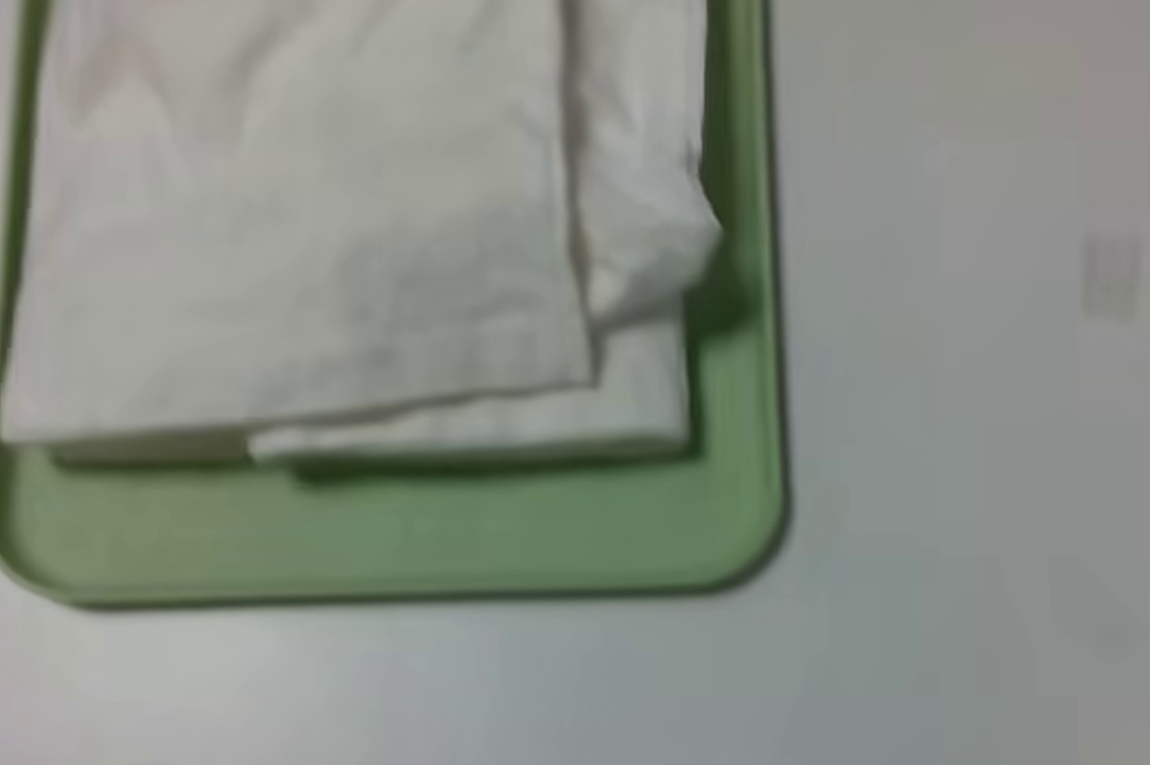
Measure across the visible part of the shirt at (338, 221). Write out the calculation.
Real span ≈ 18.7 cm
Opposite edges: (31, 221), (570, 221)
Apparent span = 570 - 31 = 539 px
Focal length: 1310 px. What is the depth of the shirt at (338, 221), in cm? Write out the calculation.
Distance from the camera = focal length · real span / apparent span = 1310 · 18.7 / 539 = 45.4 cm
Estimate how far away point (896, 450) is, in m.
0.433
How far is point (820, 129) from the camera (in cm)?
45.8
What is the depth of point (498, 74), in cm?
44.2
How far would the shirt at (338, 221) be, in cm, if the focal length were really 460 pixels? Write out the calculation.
Distance from the camera = focal length · real span / apparent span = 460 · 18.7 / 539 = 16.0 cm
